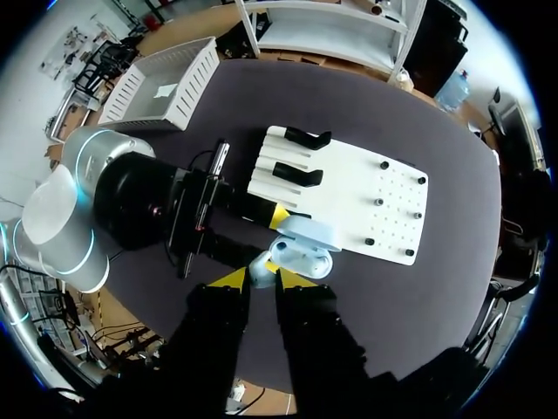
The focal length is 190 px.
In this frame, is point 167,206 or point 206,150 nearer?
point 167,206

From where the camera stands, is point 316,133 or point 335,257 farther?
point 316,133

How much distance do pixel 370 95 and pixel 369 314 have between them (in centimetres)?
39.7

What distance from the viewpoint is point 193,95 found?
1.024ft

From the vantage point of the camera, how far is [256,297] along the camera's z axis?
10.42 inches

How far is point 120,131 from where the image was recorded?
0.385m

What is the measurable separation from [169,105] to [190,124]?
0.247 ft

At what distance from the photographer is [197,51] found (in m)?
0.314

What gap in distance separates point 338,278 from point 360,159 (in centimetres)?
18.5

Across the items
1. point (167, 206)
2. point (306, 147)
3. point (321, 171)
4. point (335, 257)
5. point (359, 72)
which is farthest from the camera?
point (359, 72)

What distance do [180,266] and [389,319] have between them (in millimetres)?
326

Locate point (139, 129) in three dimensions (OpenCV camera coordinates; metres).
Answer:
(-0.330, -0.189, 0.358)

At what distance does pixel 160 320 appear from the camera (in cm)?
28.9

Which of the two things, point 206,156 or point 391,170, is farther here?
point 206,156

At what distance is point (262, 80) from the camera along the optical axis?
0.318 m

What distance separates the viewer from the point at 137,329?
781 mm

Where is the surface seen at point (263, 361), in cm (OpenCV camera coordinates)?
(-0.8, 28.9, 24.4)

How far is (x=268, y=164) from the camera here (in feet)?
0.923

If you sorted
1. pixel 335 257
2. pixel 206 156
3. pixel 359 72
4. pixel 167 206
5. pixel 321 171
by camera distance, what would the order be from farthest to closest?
1. pixel 359 72
2. pixel 206 156
3. pixel 335 257
4. pixel 321 171
5. pixel 167 206

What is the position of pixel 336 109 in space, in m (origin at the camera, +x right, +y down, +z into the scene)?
(0.122, -0.168, 0.283)

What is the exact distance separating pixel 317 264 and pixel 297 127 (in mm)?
240

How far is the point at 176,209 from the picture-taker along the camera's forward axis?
14.3 centimetres

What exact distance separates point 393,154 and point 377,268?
0.190 m
